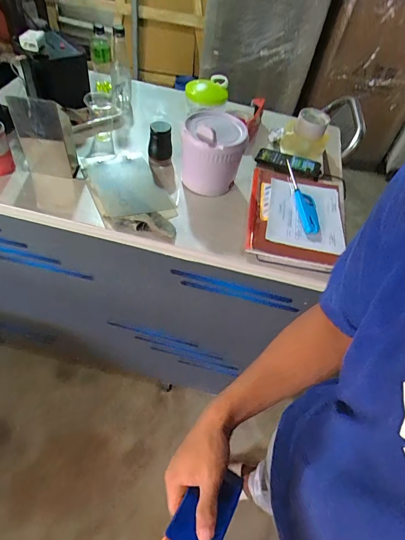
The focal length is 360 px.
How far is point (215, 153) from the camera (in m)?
0.759
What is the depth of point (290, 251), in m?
0.808
